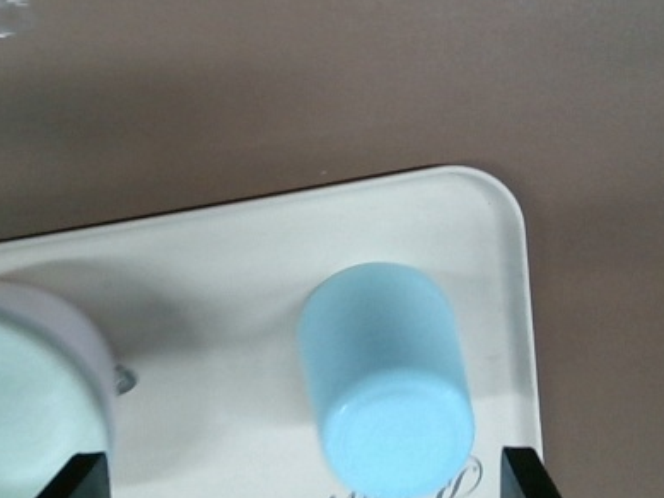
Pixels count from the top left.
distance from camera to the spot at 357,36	276mm
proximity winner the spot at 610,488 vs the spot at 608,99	the spot at 608,99
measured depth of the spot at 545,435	349mm
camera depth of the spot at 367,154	293mm
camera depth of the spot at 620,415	347mm
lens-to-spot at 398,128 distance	290mm
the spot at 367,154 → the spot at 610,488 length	230mm
